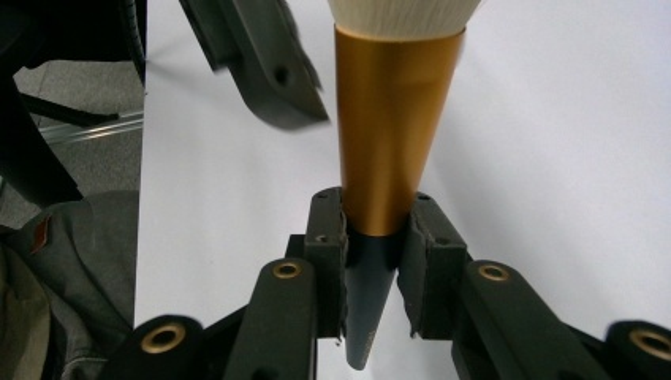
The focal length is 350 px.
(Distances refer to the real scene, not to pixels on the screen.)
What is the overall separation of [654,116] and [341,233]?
275 mm

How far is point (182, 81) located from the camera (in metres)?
0.291

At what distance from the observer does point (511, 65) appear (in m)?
0.270

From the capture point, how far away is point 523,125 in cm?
23.9

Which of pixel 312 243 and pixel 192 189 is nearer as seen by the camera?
pixel 312 243

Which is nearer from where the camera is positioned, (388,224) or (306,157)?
(388,224)

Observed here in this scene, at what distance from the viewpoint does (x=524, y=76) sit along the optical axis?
10.34 inches

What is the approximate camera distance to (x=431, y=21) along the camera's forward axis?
0.049m

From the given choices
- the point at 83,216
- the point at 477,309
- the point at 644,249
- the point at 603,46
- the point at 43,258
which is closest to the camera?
the point at 477,309

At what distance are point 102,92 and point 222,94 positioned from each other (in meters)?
1.037

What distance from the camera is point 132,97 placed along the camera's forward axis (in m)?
1.046

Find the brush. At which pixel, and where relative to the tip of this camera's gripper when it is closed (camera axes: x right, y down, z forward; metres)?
(396,119), offset (0.002, -0.019, -0.052)

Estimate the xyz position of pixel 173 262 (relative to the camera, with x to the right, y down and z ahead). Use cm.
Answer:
(-9.7, 4.4, 20.7)

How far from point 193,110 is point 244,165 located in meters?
0.075

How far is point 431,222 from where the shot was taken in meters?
0.081

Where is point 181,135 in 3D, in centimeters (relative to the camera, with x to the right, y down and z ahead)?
(-11.7, -4.1, 26.1)

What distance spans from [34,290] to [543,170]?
0.375 meters

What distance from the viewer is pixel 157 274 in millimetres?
203
